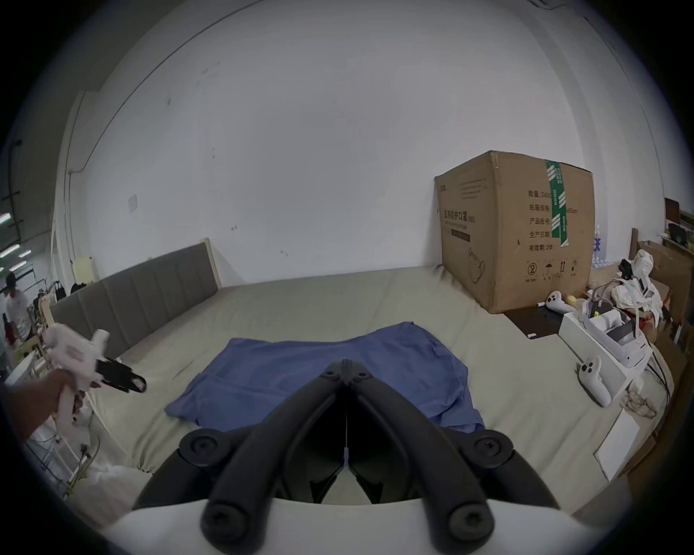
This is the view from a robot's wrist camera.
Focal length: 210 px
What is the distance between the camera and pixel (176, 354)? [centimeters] 53.5 cm.
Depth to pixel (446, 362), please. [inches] 15.3 in.
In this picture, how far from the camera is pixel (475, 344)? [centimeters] 43.5 cm.
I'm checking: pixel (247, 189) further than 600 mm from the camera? Yep.
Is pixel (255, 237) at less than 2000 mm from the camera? Yep.
